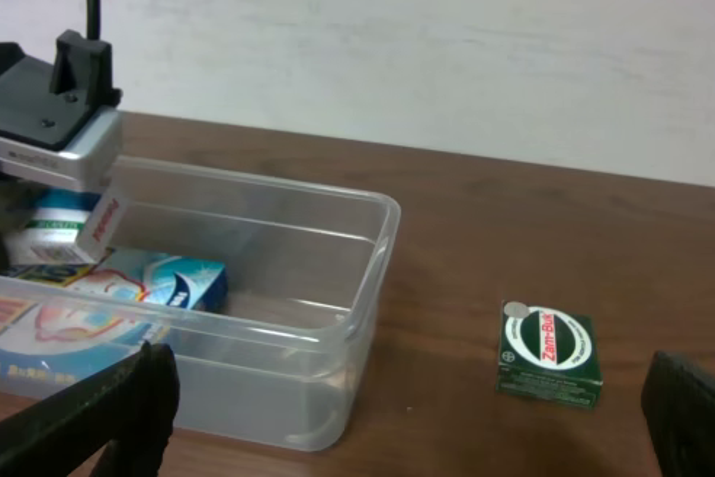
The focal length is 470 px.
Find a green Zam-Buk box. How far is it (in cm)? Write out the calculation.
Position in the image: (548, 359)
Opposite edges: (500, 345), (597, 363)
Apparent size = √((597 - 500)² + (363 - 345)²) = 99 px
Physical size ≈ 6.0 cm
Distance from the camera = focal length · physical size / apparent size = 470 · 6.0 / 99 = 28.5 cm
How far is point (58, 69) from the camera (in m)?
0.22
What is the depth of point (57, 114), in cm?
22.0
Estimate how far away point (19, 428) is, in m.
0.06
